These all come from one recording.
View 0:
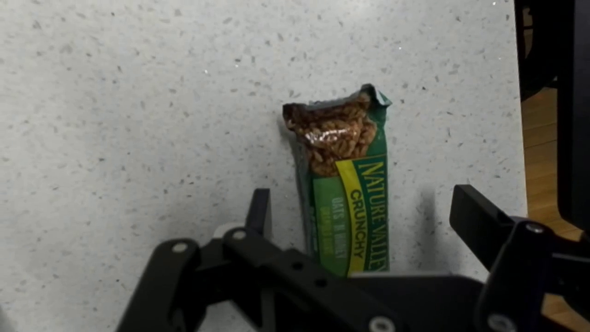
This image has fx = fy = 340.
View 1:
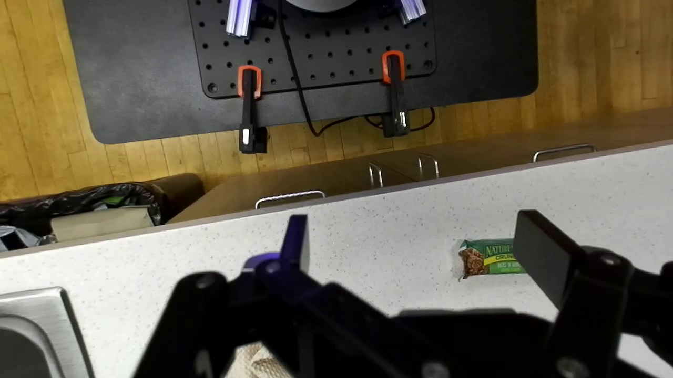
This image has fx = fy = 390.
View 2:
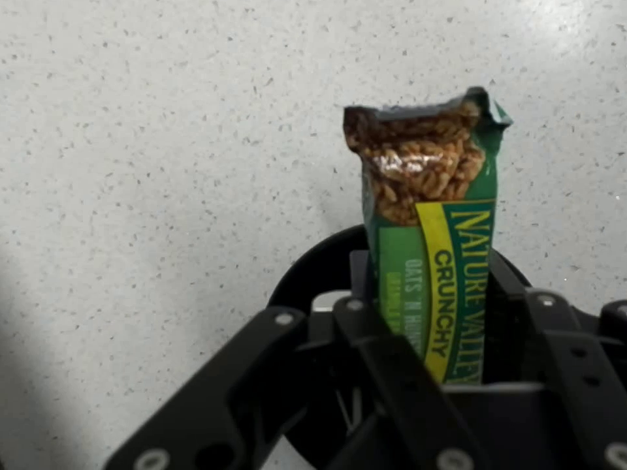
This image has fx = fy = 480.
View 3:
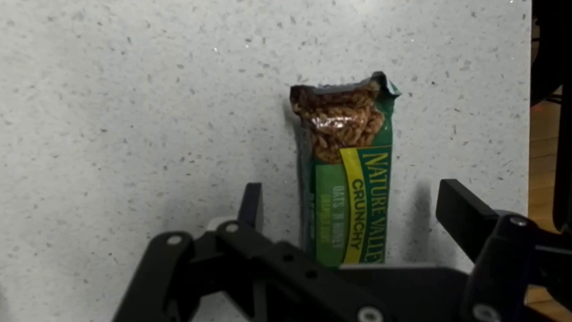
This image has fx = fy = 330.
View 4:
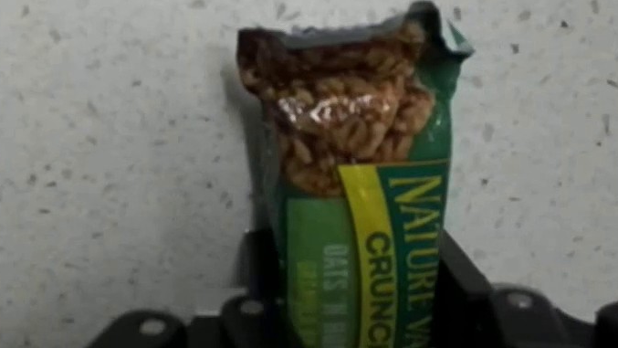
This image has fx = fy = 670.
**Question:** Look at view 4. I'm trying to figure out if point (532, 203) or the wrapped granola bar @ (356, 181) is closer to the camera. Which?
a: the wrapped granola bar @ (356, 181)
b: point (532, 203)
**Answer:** a

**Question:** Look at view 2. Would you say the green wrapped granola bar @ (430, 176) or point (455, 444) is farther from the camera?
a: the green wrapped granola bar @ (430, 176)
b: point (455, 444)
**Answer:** a

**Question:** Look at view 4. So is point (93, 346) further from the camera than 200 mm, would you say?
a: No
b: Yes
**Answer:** a

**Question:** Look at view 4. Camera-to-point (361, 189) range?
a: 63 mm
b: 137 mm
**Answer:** b

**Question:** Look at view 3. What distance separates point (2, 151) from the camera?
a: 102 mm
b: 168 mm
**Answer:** b

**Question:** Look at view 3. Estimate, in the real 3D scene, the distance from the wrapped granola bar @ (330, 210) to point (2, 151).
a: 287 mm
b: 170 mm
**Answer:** b

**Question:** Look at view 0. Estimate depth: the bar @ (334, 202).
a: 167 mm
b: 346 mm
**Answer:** a

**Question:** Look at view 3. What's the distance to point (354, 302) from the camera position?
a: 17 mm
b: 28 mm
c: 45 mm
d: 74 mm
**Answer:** d

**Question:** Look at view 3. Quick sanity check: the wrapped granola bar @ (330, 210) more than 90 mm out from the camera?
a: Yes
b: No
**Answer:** a

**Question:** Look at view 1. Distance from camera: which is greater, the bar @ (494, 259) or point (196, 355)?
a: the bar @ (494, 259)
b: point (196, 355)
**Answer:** a

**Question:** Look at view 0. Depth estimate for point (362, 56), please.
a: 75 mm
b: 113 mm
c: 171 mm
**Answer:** c

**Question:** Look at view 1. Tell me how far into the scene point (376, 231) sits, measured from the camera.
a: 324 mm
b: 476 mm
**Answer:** b

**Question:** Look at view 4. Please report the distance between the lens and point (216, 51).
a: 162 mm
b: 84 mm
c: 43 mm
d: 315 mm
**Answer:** a

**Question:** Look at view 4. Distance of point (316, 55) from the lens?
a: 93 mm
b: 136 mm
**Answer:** b

